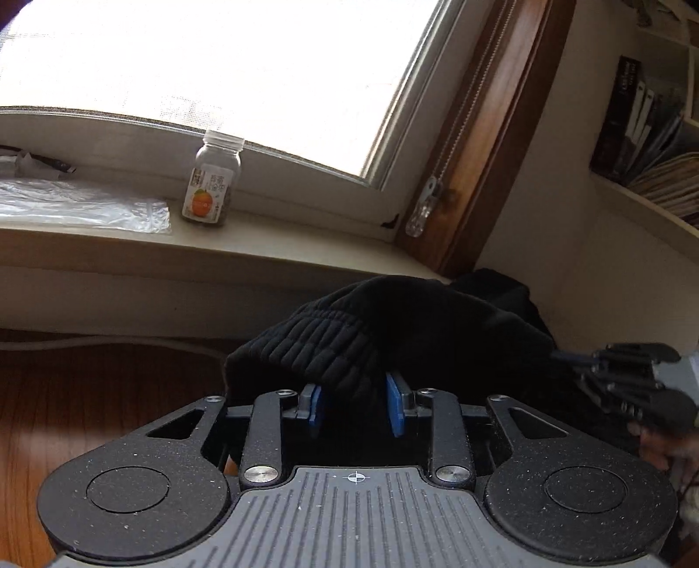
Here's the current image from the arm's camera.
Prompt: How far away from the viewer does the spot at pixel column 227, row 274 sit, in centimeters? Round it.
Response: ~25 centimeters

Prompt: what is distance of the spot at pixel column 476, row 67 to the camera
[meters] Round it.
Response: ~0.39 meters

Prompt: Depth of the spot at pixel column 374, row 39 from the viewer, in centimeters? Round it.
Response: ~34 centimeters

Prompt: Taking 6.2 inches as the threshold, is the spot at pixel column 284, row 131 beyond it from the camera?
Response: yes

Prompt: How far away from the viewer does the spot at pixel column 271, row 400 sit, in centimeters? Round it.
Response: ~9 centimeters

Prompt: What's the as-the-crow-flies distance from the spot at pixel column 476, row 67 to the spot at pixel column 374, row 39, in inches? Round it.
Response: ~7 inches

